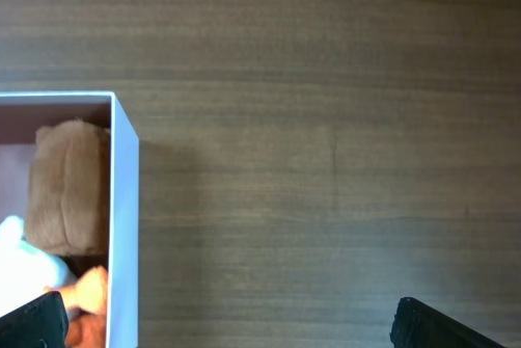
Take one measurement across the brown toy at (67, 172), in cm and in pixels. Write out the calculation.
Actual size ≈ 10.1 cm
Endpoints: (66, 256), (69, 121)
Size in pixels = √((69 − 66)² + (256 − 121)²) = 135 px
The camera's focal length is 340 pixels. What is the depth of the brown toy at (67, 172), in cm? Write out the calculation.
Distance from the camera = focal length × actual size / size in pixels = 340 × 10.1 / 135 = 25.4 cm
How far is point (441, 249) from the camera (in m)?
0.326
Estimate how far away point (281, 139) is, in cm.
34.2
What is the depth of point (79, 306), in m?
0.222
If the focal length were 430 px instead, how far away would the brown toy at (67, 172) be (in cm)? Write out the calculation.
Distance from the camera = focal length × actual size / size in pixels = 430 × 10.1 / 135 = 32.2 cm
